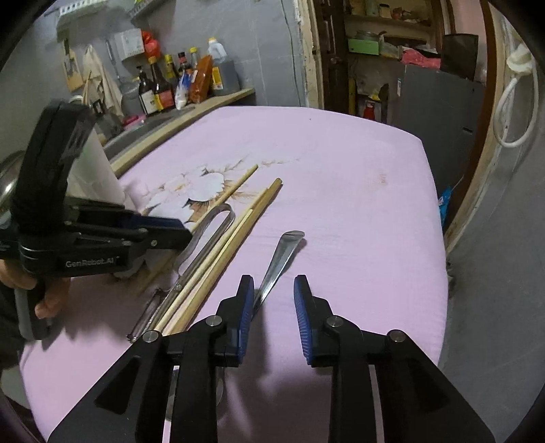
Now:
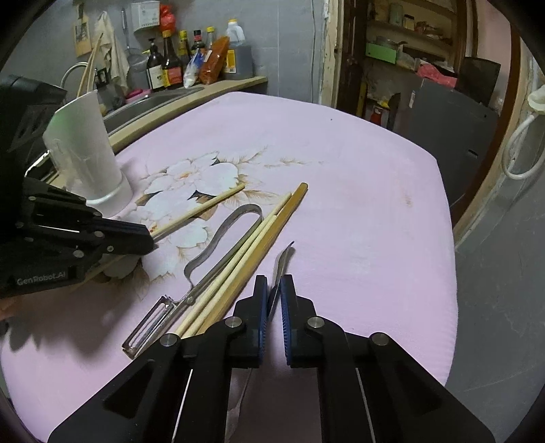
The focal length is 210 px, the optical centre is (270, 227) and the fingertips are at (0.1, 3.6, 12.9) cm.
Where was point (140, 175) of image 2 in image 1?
[141, 193]
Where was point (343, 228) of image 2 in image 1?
[316, 214]
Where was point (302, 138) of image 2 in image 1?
[282, 140]
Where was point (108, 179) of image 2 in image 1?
[113, 199]
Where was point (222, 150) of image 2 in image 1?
[210, 162]
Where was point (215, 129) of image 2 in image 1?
[205, 144]
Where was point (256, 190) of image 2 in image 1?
[240, 191]
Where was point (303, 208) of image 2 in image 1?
[278, 201]
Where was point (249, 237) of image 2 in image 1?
[225, 232]
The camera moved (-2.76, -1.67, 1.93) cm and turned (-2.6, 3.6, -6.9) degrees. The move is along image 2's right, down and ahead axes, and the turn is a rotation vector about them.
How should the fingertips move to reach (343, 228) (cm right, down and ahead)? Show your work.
Match in image 1: (316, 214)
Lens distortion: small
Corrected for the turn = (316, 214) rotated by (2.6, -3.6, 6.9) degrees = (304, 209)
Disparity in x = 304 - 343 = -39 px
Pixels from centre = 304 - 270 = 34 px
Depth = (focal length * move right - pixels from centre * move ahead) / disparity = (210 * (-2.76) - 34 * 1.93) / (-39) = (-579.6 - 65.62) / (-39) = -645.22 / (-39) = 16.5 cm
Right of the camera ≈ 6.0 cm
Down from the camera ≈ 0.1 cm
From the fingertips = (right, down, depth) - fingertips = (6.0, 0.1, 16.5) - (0.1, 3.6, 12.9) = (5.9, -3.5, 3.6) cm
Between the fingers? no
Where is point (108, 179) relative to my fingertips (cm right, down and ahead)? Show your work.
Match in image 1: (113, 199)
Lens distortion: too large to triangulate
Depth ≈ 16.5 cm
Right of the camera ≈ -16.7 cm
Down from the camera ≈ -5.0 cm
From the fingertips = (right, down, depth) - fingertips = (-16.7, -5.0, 16.5) - (0.1, 3.6, 12.9) = (-16.8, -8.6, 3.6) cm
Between the fingers? no
